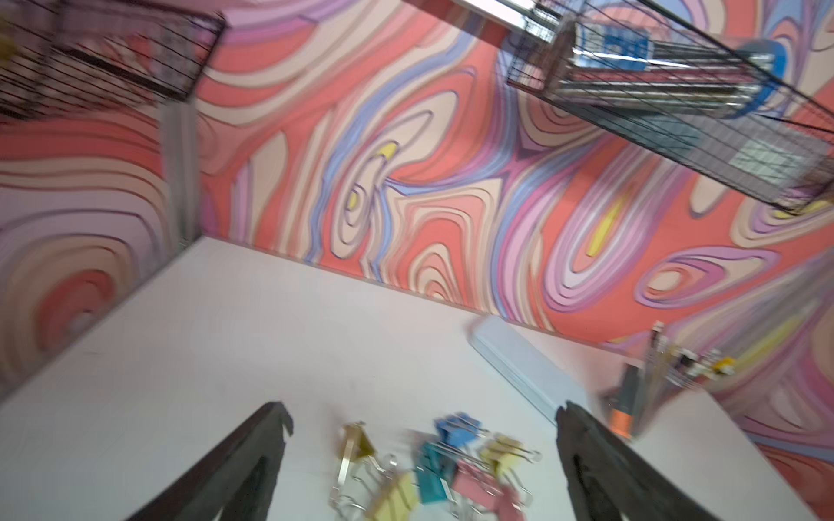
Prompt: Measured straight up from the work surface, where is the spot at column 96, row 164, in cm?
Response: approx. 14.9 cm

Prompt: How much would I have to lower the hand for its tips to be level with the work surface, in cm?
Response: approx. 26.8 cm

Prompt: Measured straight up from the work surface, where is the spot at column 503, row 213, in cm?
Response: approx. 19.3 cm

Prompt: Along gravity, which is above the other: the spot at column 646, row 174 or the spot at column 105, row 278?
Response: the spot at column 646, row 174

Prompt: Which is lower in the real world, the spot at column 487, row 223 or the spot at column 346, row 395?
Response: the spot at column 346, row 395

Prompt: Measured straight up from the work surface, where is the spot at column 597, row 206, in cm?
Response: approx. 25.9 cm

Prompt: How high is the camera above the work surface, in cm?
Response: approx. 35.6 cm

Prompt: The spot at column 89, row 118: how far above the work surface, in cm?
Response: approx. 19.5 cm

